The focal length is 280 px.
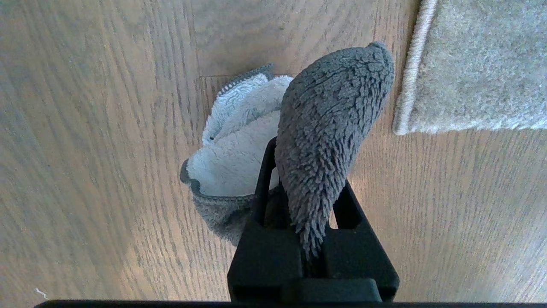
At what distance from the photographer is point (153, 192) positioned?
0.228m

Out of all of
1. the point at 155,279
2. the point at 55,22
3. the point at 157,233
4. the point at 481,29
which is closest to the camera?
the point at 55,22

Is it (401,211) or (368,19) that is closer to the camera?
(368,19)

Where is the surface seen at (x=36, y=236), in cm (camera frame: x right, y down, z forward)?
(-20.0, 6.5, 23.4)

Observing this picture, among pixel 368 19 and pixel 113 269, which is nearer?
pixel 368 19

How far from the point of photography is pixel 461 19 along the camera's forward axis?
18.4 centimetres

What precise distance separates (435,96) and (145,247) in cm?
27.8

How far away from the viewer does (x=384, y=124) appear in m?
0.228

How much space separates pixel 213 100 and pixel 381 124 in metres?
0.136

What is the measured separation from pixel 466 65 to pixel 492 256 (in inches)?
10.29

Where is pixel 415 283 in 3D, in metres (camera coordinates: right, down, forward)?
(0.178, 0.155, 0.344)

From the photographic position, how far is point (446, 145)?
0.245 m

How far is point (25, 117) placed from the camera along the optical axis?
0.184 meters

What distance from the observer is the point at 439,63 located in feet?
0.652

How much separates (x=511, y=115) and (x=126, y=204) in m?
0.329

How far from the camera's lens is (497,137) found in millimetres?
248

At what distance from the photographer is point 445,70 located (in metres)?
0.202

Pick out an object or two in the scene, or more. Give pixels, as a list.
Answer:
- cloth [324,128]
